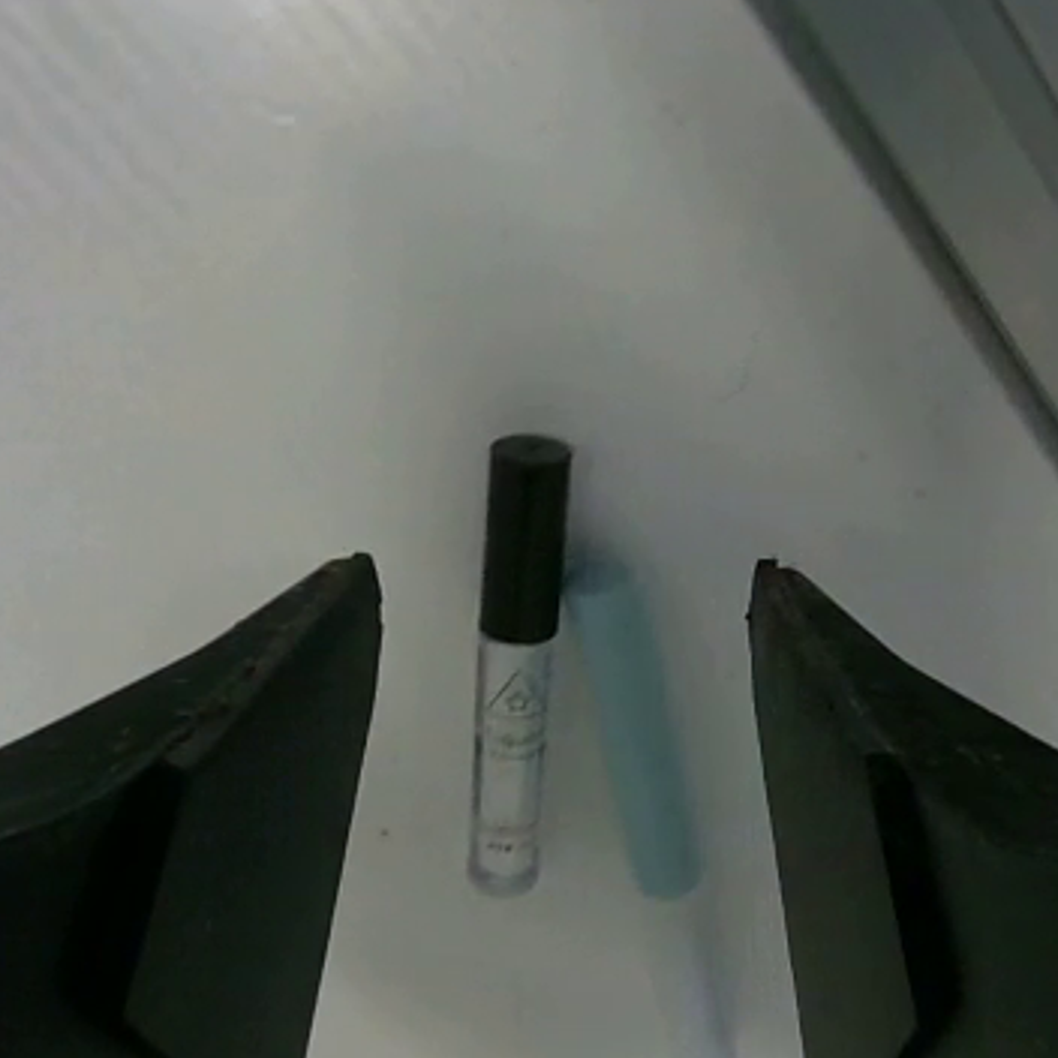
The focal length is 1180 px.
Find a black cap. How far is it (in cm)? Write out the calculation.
Location: (524, 572)
Opposite edges: (518, 642), (533, 436)
Span in pixels = sqrt((533 - 518)**2 + (642 - 436)**2) = 207 px
Physical span ~ 3.6 cm
Depth = focal length * physical span / span in pixels = 1180 * 3.6 / 207 = 20.5 cm
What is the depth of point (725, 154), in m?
0.188
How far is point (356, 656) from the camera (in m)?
0.141
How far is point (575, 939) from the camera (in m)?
0.246
